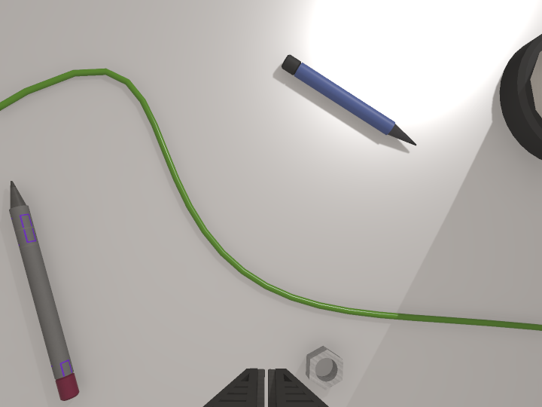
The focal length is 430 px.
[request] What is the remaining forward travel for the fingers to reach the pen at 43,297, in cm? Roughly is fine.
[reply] 9 cm
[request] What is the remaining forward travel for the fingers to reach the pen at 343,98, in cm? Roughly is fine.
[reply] 14 cm
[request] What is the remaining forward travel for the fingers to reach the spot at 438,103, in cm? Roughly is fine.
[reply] 16 cm
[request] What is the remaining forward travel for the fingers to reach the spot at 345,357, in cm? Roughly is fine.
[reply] 11 cm
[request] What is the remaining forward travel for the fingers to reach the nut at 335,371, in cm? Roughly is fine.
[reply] 10 cm
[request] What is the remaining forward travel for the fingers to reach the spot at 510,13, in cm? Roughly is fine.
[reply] 18 cm
